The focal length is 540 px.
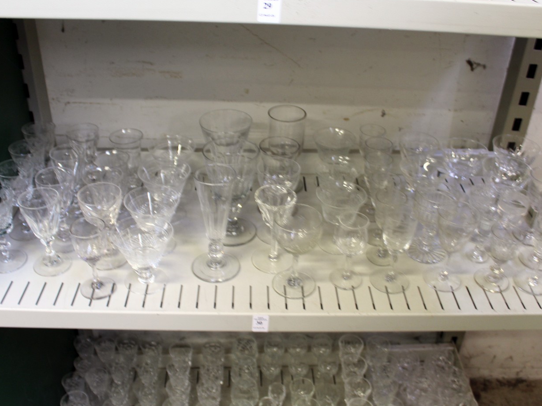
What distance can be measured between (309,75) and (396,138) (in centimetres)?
31

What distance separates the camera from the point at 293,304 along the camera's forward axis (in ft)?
3.71

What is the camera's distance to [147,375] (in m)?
1.68

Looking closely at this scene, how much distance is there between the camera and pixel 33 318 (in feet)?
3.62

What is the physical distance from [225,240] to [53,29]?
0.67 metres

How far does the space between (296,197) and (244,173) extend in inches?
5.6

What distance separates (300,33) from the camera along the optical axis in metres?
1.34

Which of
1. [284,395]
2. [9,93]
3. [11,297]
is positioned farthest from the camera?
[284,395]

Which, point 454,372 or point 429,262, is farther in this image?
point 454,372

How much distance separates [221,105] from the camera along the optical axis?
4.73ft

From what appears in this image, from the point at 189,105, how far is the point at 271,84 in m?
0.23

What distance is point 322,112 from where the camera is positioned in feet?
4.78

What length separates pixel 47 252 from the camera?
123 cm

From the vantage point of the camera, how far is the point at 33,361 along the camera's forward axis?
149 cm

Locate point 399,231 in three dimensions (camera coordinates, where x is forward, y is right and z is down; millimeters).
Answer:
(1180, 281, 63)

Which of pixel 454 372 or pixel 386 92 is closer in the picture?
pixel 386 92

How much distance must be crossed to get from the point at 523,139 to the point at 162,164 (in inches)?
37.0

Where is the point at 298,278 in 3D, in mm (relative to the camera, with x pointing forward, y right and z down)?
(1193, 62, 168)

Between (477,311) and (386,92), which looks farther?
(386,92)

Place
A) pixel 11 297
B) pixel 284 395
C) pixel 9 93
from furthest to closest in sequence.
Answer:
pixel 284 395, pixel 9 93, pixel 11 297

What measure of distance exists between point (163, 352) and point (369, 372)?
703mm

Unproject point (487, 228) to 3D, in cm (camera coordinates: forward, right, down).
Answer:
(131, 53, 6)

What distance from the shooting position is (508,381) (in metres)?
2.13
